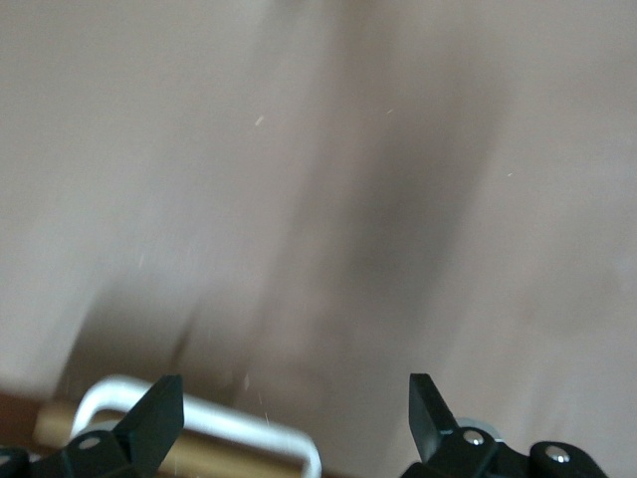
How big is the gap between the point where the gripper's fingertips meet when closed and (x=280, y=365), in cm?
27.4

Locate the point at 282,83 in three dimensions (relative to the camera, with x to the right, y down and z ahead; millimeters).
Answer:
(-43, -173, 415)

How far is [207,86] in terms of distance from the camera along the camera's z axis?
399mm

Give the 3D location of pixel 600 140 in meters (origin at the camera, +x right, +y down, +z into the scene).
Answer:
(0.367, -0.135, 0.503)

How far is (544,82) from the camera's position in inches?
19.00

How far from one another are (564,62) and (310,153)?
1.164 ft

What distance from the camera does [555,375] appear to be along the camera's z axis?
50.0 cm

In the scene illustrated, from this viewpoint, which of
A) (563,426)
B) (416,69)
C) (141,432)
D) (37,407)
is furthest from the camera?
(563,426)

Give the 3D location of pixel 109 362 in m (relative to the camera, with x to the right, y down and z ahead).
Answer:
(-0.215, 0.121, 0.389)

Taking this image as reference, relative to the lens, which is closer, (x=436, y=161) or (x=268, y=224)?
(x=268, y=224)

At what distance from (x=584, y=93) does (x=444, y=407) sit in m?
0.539

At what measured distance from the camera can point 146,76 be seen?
387 mm

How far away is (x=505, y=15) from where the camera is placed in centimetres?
46.7

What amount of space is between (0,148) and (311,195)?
0.301m

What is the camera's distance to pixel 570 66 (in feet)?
1.606

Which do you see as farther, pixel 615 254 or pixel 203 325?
pixel 615 254

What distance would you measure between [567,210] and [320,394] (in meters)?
0.390

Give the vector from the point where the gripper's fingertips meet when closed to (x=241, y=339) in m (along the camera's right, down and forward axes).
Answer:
(-0.076, 0.041, 0.251)

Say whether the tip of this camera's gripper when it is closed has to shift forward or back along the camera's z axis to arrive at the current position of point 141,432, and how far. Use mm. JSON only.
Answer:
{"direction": "back", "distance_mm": 45}

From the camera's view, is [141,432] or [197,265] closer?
[141,432]

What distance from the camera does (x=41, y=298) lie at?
0.374m

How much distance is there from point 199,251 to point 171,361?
4.69 inches

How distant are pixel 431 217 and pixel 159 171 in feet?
1.003

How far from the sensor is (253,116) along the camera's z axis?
0.410 m

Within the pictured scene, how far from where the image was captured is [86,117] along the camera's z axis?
14.81 inches

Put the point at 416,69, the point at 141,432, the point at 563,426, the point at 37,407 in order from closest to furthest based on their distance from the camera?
the point at 141,432 → the point at 37,407 → the point at 416,69 → the point at 563,426

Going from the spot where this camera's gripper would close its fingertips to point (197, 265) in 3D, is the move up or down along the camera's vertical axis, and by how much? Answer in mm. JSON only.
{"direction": "up", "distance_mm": 39}
